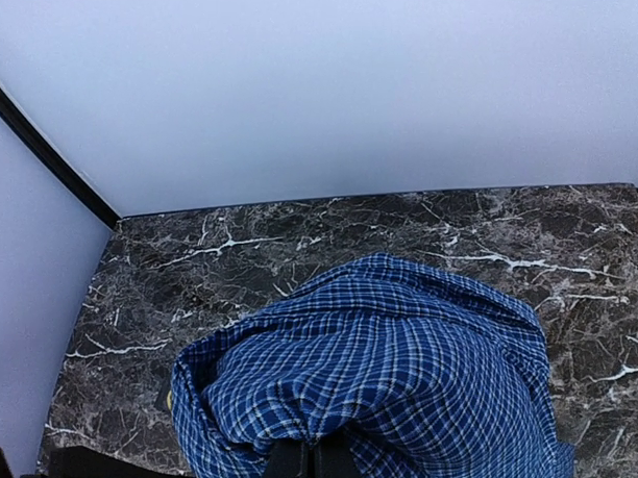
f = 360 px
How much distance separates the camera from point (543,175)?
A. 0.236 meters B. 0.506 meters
B
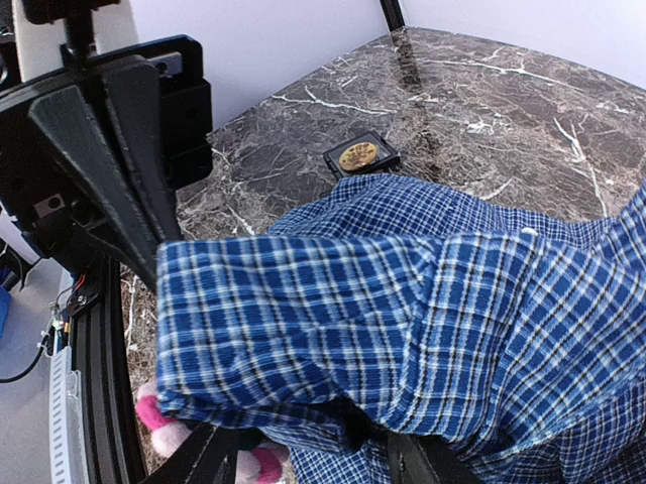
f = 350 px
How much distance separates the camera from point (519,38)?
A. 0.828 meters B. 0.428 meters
B
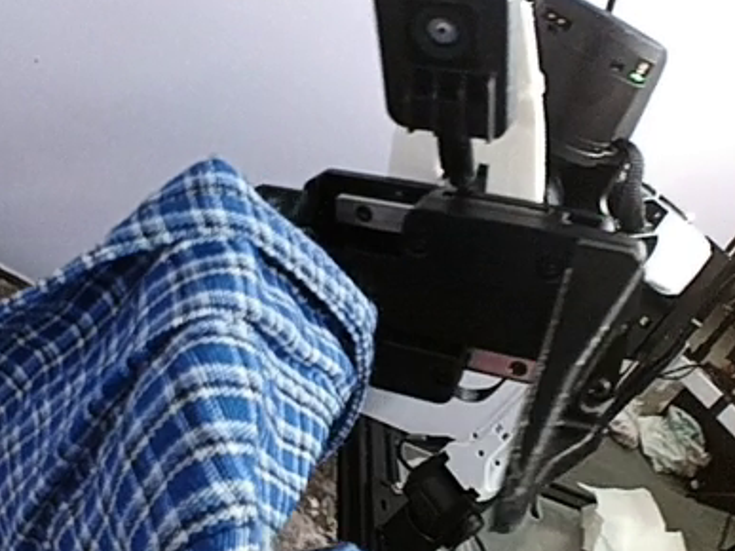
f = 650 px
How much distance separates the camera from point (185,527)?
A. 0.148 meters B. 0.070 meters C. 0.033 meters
B
